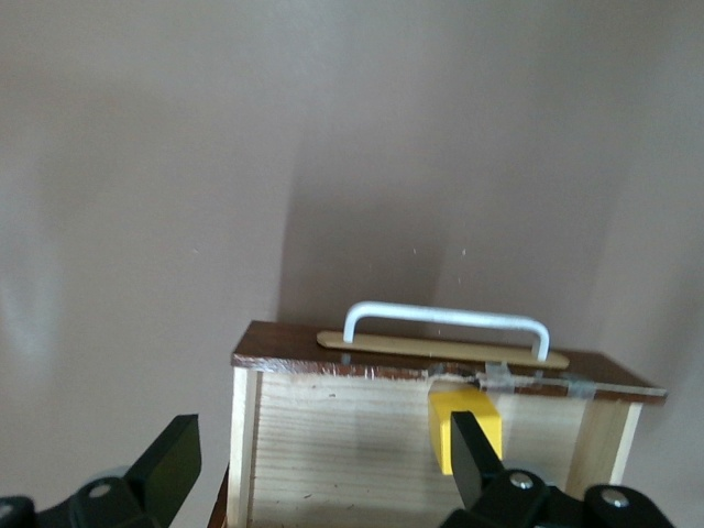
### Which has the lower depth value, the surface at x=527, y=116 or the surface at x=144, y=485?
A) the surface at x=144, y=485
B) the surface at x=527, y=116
A) the surface at x=144, y=485

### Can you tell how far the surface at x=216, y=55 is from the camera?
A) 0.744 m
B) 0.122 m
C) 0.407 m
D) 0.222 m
C) 0.407 m

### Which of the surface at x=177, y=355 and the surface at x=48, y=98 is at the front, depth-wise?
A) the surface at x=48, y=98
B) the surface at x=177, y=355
A) the surface at x=48, y=98

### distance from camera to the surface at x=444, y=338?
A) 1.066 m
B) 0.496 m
B) 0.496 m

